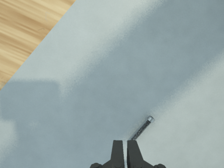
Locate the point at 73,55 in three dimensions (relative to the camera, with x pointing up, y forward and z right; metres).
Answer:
(0.028, 0.160, -0.037)

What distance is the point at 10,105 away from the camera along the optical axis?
6.69 inches

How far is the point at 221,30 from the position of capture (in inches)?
6.30

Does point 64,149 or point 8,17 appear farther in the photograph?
point 64,149

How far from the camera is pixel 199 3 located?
15.3 cm

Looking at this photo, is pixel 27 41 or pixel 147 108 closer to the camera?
pixel 27 41

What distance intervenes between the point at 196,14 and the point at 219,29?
0.027 m

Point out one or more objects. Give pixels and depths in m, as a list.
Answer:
- bolt (143, 127): 0.177 m

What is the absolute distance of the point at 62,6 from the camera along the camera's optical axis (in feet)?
0.490

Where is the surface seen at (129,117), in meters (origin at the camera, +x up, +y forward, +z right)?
(-0.036, 0.179, 0.019)

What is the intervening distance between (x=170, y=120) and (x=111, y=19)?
0.403 ft

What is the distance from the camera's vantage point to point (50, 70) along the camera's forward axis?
0.163 meters

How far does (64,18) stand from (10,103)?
0.101 meters

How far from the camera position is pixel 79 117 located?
0.580ft

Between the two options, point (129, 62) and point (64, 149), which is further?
point (64, 149)

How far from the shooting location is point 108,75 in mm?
166

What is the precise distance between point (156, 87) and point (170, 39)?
49 millimetres

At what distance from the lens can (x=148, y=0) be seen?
150 mm
